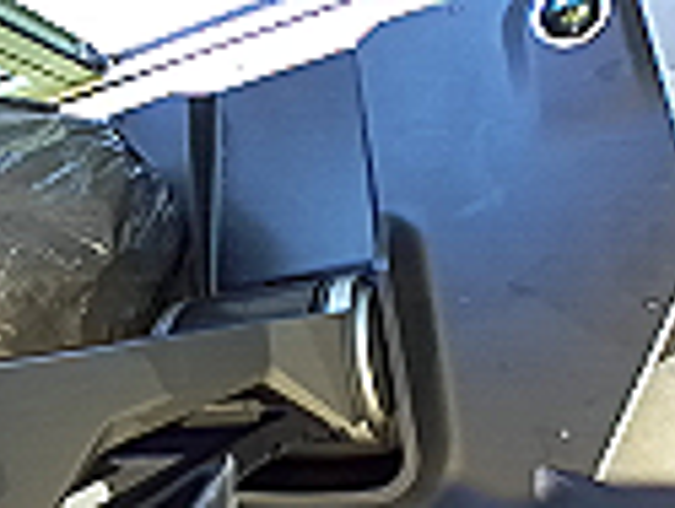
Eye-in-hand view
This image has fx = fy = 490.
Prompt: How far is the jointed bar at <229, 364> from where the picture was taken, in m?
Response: It's about 0.234 m away.

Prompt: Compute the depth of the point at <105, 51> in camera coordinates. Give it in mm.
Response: 902 mm from the camera.

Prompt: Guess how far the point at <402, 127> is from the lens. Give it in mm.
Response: Maybe 444 mm.

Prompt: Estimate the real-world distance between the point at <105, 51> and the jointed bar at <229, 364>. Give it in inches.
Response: I get 34.9 in.

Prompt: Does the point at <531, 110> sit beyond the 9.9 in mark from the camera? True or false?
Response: True

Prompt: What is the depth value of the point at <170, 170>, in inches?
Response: I'd say 20.9 in.

